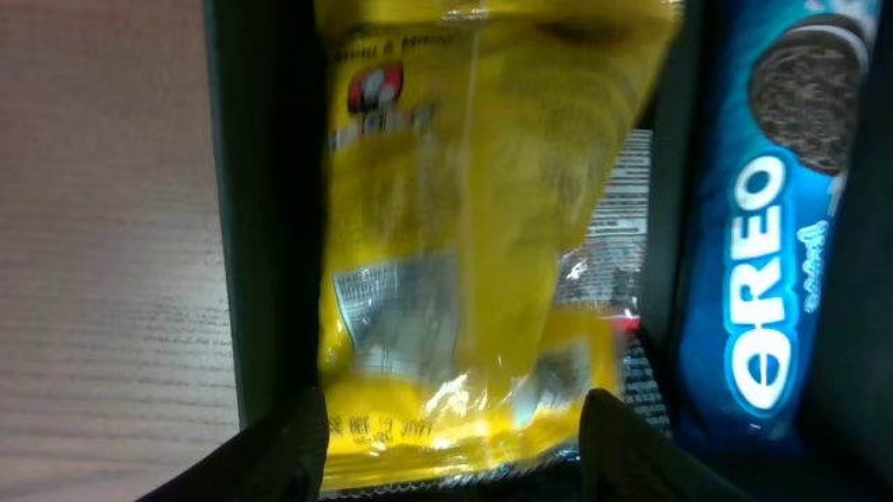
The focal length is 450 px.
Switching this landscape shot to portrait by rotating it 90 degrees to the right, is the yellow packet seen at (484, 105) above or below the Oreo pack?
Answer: above
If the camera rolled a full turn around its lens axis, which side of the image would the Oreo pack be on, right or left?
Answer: right
